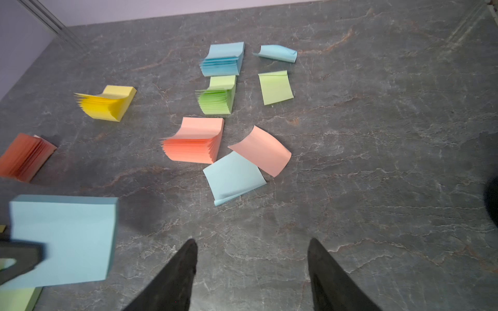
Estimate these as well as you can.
How far should the end effector advance along its axis to be level with the thin light blue page at (71, 224)? Round it.

around 5cm

I need to center on the thin light blue page at (71, 224). Shift left or right?

left

